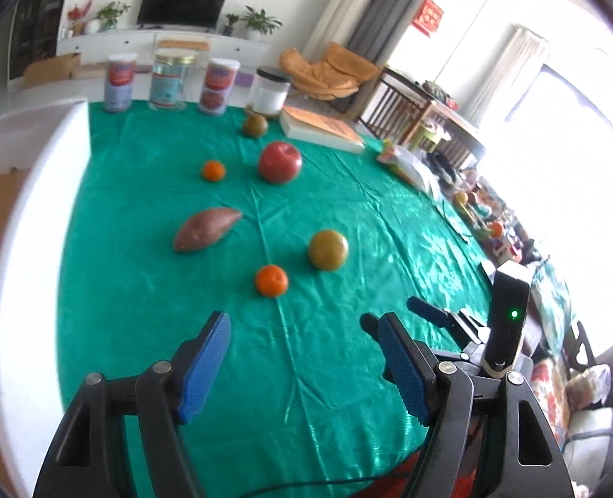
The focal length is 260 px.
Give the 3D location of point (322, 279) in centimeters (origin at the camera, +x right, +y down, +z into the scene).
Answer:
(1.9, 3.6, 30.7)

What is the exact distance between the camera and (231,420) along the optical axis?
0.552 ft

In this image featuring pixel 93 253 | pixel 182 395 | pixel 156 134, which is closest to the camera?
pixel 182 395

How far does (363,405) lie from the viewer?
0.720ft

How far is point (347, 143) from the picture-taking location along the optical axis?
1.840 feet

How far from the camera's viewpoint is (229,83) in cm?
41.4

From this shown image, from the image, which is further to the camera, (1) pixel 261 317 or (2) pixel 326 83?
(2) pixel 326 83

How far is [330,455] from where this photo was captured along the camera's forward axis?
0.570 feet

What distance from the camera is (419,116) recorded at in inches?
68.73

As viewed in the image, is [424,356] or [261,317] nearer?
[424,356]

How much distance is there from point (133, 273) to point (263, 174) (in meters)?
0.235

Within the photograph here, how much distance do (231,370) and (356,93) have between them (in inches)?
100.48

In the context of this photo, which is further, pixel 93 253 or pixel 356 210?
pixel 356 210

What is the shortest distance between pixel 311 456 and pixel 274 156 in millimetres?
366

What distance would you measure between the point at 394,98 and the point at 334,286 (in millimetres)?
2358

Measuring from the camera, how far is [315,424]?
0.625ft

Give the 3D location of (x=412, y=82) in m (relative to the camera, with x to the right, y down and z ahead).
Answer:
(0.952, -1.473, 1.783)

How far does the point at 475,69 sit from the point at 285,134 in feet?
10.985

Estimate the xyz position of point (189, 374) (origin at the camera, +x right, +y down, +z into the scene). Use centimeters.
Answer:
(-3.7, 4.0, 6.9)

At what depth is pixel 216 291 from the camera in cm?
24.3

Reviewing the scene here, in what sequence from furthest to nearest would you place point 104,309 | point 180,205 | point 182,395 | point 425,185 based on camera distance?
point 425,185, point 180,205, point 104,309, point 182,395

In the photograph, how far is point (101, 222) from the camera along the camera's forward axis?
224mm

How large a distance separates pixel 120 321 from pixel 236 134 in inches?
15.05
